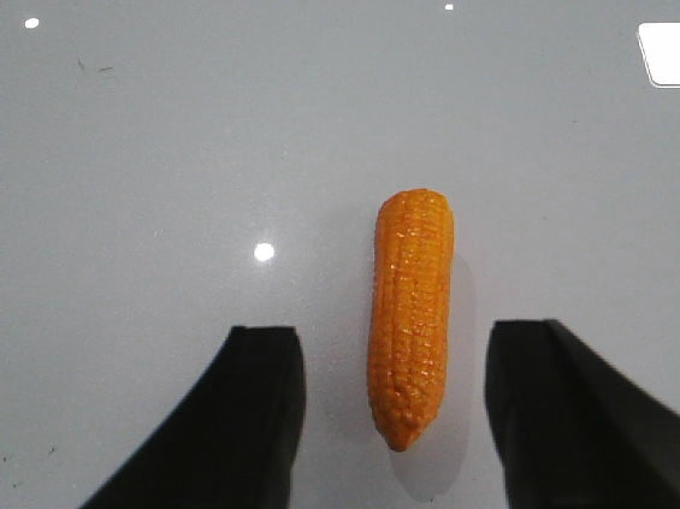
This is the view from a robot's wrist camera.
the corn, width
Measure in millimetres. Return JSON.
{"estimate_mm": 37}
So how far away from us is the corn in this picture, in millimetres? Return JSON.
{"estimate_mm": 311}
